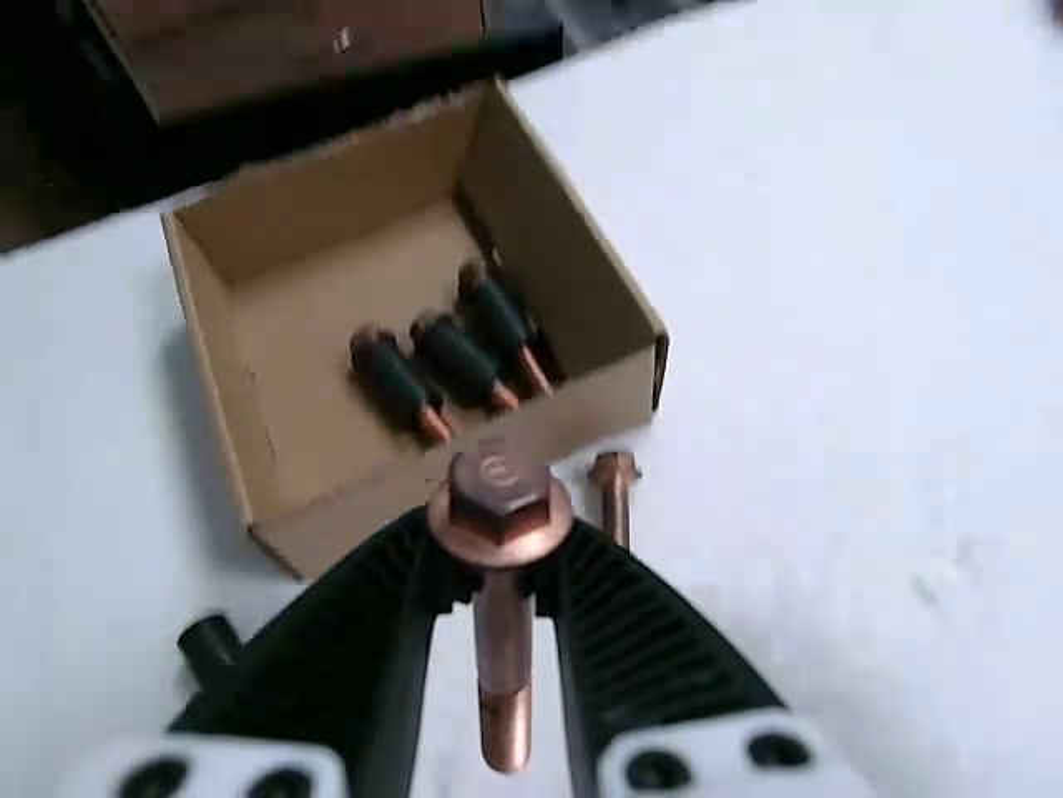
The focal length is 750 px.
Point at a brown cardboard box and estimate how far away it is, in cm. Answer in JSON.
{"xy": [341, 236], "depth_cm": 36.7}
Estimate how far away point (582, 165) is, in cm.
38.7
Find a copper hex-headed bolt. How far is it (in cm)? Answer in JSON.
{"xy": [615, 472], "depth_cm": 27.7}
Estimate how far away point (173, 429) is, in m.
0.326
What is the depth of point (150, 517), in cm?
30.4
